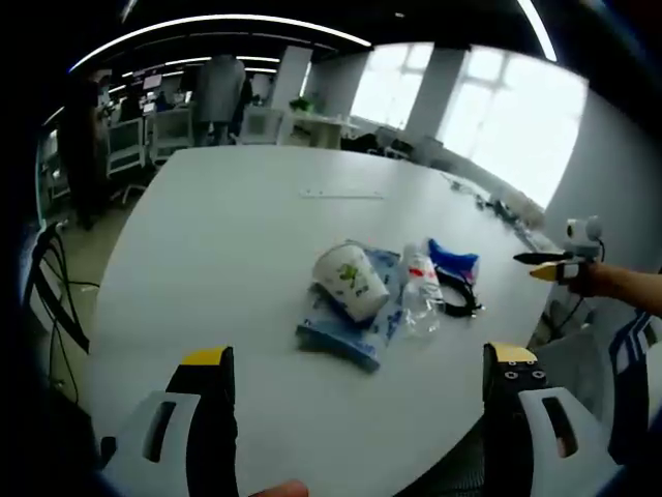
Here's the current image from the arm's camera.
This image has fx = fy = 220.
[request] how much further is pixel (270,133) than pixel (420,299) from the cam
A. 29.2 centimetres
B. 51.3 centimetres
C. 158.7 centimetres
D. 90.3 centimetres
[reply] C. 158.7 centimetres
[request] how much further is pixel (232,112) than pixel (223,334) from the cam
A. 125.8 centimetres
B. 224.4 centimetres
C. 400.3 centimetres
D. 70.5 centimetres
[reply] A. 125.8 centimetres
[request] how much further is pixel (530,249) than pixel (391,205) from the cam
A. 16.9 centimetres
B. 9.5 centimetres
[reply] A. 16.9 centimetres
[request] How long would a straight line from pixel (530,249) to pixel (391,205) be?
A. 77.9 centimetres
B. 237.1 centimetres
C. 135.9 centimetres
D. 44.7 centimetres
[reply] A. 77.9 centimetres
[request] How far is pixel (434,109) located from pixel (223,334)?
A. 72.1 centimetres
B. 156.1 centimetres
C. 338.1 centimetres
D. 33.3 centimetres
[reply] C. 338.1 centimetres
